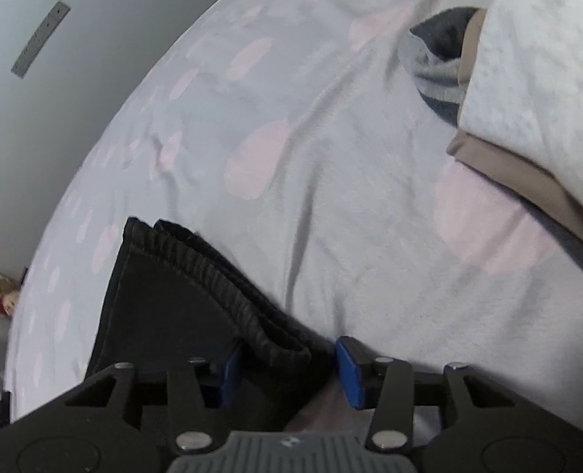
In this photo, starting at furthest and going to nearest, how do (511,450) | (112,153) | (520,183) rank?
1. (112,153)
2. (520,183)
3. (511,450)

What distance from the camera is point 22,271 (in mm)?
1663

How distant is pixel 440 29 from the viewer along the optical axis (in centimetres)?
14.3

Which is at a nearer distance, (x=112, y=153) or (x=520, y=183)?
(x=520, y=183)

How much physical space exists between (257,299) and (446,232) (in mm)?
94

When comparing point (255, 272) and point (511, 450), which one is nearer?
point (511, 450)

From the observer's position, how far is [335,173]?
19.0 cm

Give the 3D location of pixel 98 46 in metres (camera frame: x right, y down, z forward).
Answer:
(-0.931, -0.950, 1.239)

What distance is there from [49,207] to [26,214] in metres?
0.164

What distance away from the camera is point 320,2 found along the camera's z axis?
0.331m

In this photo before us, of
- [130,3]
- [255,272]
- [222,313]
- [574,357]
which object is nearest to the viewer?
[574,357]

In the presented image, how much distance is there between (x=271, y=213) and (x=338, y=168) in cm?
5.1

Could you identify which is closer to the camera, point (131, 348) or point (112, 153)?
point (131, 348)

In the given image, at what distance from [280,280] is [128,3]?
5.590ft

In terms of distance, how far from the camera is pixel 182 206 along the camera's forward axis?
29.4 centimetres

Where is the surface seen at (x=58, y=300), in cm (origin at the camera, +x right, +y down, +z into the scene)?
(-41.9, 10.4, 48.6)

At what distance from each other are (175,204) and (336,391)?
0.241 m

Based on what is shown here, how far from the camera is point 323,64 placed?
0.253 meters

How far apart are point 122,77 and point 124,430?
69.81 inches

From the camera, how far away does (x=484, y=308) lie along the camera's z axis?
0.112 metres

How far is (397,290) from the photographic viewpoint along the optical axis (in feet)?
0.456

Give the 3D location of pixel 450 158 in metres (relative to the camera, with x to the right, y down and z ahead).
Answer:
(0.077, -0.039, 0.148)

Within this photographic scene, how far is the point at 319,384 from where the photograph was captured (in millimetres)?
126
